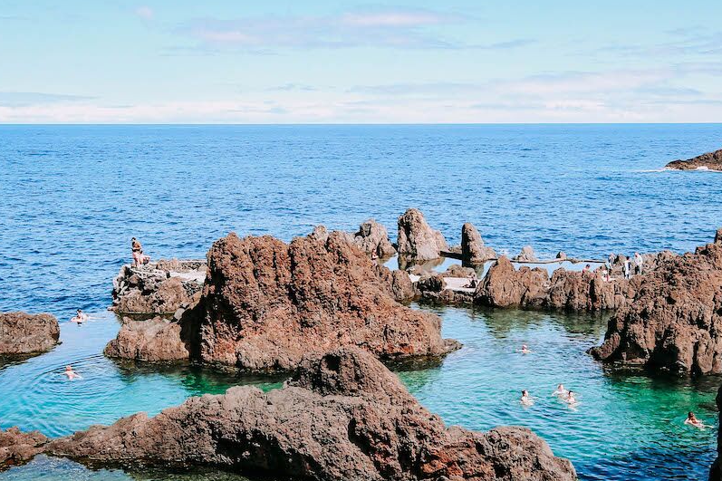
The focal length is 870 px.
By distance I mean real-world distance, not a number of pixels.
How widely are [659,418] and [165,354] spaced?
19810 mm

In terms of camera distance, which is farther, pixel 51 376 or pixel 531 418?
pixel 51 376

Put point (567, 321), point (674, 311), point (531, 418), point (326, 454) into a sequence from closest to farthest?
point (326, 454) < point (531, 418) < point (674, 311) < point (567, 321)

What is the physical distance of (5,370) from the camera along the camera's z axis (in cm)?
3579

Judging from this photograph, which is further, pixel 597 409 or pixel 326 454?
pixel 597 409

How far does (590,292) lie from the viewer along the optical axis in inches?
1713

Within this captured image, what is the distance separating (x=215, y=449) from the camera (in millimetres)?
23890

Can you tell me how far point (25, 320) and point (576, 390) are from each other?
78.2 ft

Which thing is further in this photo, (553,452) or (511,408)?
(511,408)

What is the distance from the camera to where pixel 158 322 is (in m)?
38.4

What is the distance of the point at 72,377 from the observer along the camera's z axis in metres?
33.9

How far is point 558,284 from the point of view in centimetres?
4444

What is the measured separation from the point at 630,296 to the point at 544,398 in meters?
14.7

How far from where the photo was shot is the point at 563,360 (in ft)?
113

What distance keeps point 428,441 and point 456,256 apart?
4272 centimetres

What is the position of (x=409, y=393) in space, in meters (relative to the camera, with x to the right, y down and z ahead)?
(1.36, 4.29, 24.18)

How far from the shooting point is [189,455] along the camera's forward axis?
2410cm

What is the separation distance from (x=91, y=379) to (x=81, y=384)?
27.9 inches

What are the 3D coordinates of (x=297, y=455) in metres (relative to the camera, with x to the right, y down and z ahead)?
(-1.61, 5.53, 22.35)

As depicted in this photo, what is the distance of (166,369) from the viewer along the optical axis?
1392 inches

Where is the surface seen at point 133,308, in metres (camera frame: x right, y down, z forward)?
(-11.79, 3.62, 46.47)

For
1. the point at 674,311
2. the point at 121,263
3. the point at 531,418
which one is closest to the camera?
the point at 531,418

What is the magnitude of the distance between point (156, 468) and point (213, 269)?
1245 centimetres
